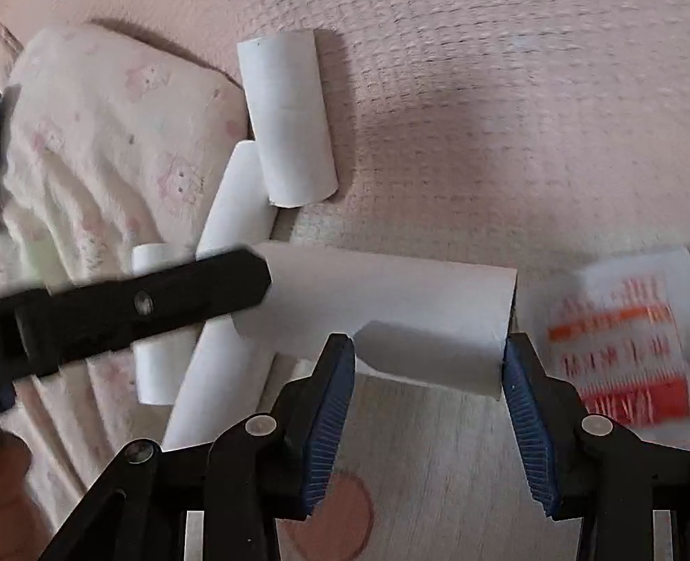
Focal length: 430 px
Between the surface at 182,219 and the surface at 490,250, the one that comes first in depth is the surface at 490,250.
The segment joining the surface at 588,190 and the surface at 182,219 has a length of 253 mm.
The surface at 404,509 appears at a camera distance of 156 mm.
